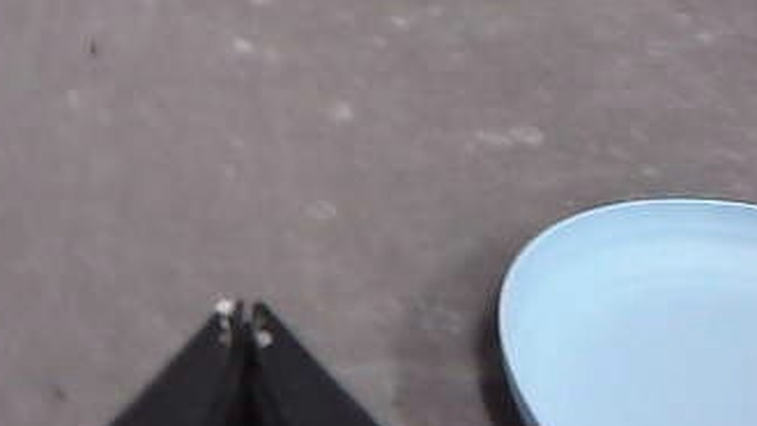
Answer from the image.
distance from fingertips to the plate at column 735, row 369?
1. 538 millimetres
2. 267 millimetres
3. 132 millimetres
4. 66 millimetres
2.
